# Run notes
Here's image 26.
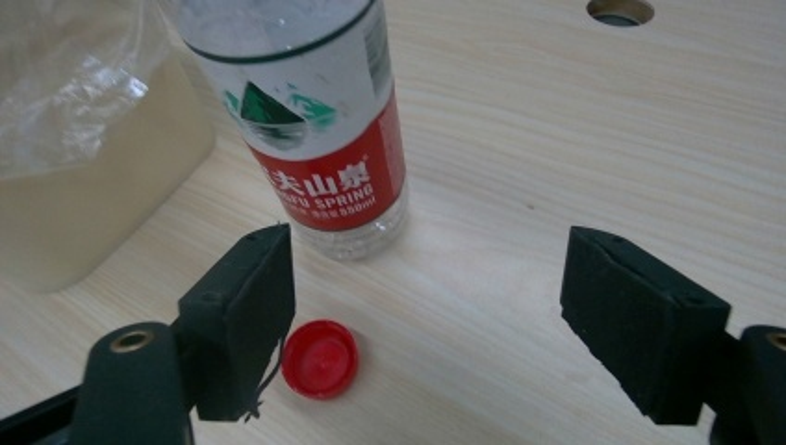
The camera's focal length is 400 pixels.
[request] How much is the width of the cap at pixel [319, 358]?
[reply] 3.4cm
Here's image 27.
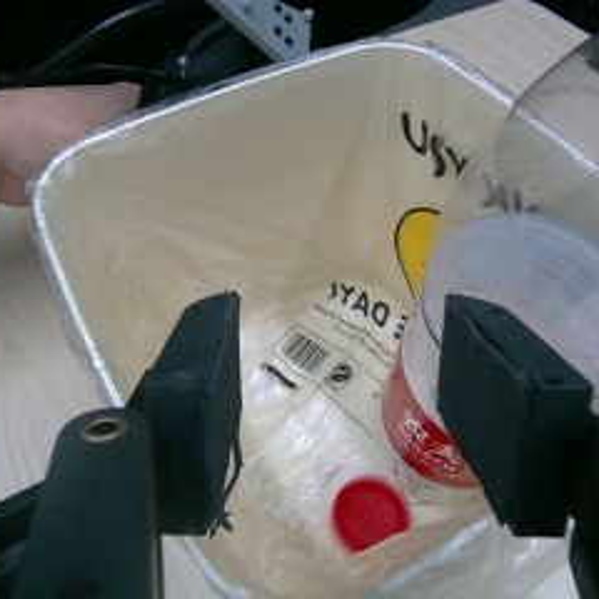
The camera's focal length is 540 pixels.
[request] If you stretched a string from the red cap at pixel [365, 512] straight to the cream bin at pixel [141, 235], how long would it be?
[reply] 15.2cm
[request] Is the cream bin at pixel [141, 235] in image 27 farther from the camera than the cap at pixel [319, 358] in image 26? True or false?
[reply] true
